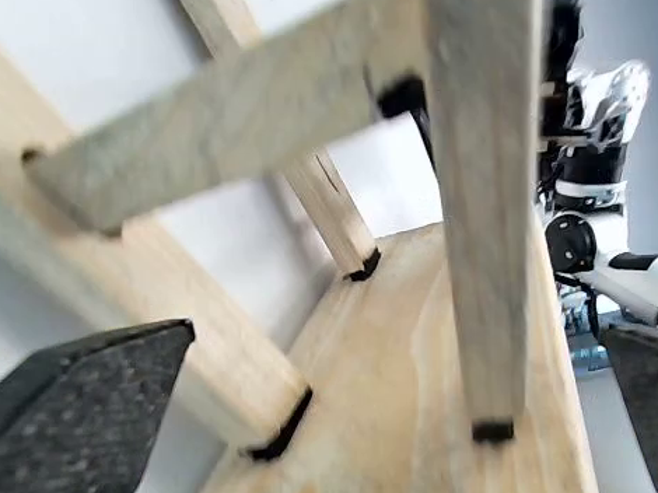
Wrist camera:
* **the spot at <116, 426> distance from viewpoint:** 3.0in
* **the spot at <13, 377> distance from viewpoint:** 2.6in
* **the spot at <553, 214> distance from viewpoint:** 16.7in
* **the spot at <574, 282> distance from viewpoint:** 16.1in
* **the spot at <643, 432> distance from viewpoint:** 2.9in
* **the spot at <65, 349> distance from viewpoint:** 2.8in
